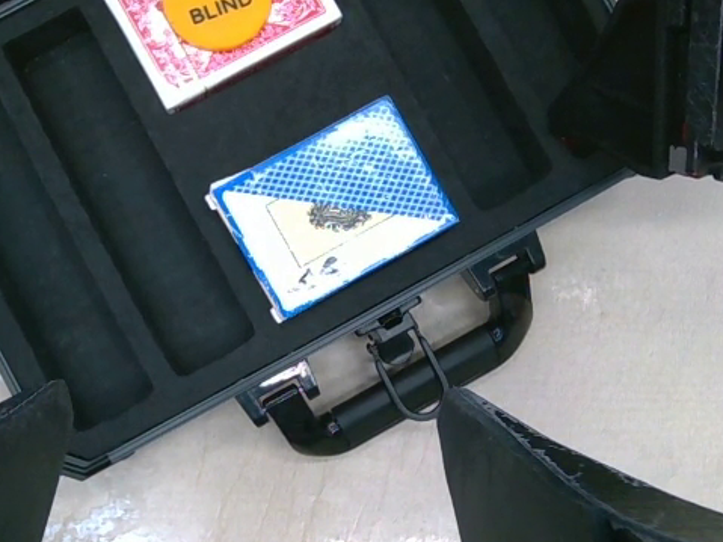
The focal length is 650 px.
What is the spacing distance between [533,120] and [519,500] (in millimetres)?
247

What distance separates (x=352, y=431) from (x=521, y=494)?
23.1cm

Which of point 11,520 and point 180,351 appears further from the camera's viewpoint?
point 180,351

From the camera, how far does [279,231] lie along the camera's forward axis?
0.284m

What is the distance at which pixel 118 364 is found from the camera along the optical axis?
0.969ft

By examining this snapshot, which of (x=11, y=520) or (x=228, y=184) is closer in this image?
(x=11, y=520)

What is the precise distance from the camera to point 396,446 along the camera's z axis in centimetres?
34.8

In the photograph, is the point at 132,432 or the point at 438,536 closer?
the point at 132,432

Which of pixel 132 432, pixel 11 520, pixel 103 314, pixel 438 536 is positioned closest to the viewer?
pixel 11 520

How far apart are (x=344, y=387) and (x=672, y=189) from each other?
0.211 metres

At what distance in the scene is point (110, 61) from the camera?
28.9 cm

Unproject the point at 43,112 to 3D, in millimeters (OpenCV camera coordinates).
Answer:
(-153, -76, 299)

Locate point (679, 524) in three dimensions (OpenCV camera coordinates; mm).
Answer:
(36, 29, 77)

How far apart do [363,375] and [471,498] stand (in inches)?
8.76

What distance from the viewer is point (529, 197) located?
0.312m

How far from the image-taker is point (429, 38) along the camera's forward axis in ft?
1.091

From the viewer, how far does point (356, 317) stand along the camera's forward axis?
294 mm

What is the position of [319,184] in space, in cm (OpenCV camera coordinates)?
(-1.9, -3.8, 28.8)

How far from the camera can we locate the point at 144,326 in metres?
0.281

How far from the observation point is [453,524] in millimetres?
349

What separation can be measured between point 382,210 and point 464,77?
91mm

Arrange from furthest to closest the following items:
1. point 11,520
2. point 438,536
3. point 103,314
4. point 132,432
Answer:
point 438,536, point 103,314, point 132,432, point 11,520

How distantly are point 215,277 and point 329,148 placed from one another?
0.261ft
